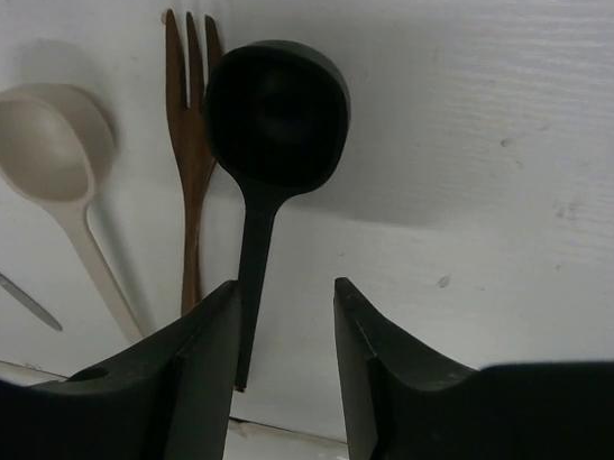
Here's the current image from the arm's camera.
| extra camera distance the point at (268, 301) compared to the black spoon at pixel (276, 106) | 57 millimeters. |
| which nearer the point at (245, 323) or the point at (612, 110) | The point at (612, 110). |
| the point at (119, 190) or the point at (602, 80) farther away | The point at (119, 190). |
